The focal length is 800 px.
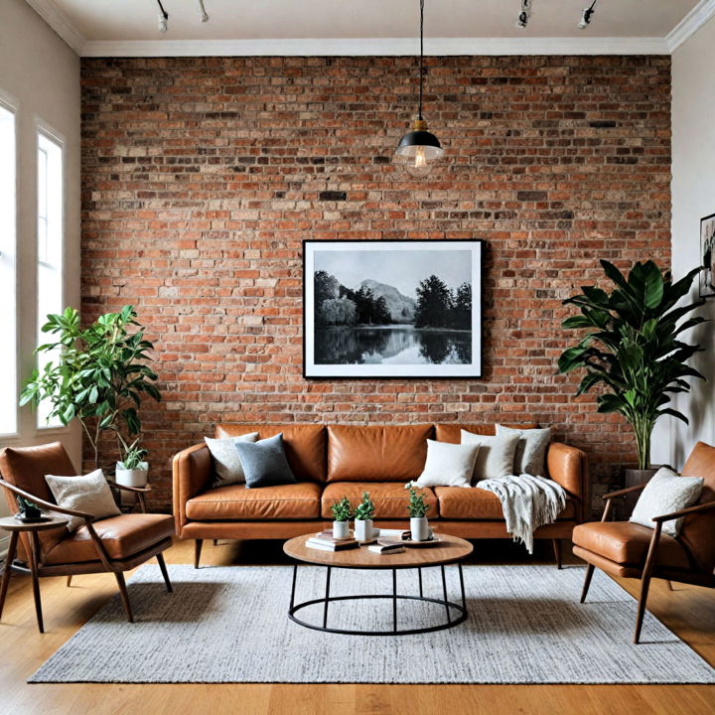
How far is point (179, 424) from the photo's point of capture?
261 inches

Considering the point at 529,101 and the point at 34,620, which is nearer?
the point at 34,620

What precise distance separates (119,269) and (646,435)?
437 cm

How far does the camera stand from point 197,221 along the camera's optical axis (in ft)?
21.8

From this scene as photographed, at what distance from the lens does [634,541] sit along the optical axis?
412 centimetres

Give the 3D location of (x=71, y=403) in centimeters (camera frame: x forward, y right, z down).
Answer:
(596, -213, 34)

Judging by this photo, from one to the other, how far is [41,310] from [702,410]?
5.05 metres

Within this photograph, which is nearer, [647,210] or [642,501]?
[642,501]

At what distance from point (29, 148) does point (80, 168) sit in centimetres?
92

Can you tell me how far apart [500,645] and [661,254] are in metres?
3.95

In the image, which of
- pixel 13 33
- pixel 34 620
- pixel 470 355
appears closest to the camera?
pixel 34 620

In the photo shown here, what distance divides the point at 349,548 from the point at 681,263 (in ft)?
12.5

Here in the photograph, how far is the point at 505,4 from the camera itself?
592 cm

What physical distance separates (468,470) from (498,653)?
6.84ft

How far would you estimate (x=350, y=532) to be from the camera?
14.5 feet

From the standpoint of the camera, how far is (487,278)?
6602 mm

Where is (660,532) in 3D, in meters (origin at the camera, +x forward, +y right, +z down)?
(4.12, 1.56, 0.90)

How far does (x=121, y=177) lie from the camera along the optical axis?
6668 mm

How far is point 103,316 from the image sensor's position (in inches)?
245

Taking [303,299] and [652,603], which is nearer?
[652,603]

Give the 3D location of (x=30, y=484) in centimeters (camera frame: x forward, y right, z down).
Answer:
(448, -183, 71)

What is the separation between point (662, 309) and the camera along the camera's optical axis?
579 cm

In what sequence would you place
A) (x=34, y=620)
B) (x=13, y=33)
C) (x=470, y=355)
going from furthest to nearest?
(x=470, y=355), (x=13, y=33), (x=34, y=620)
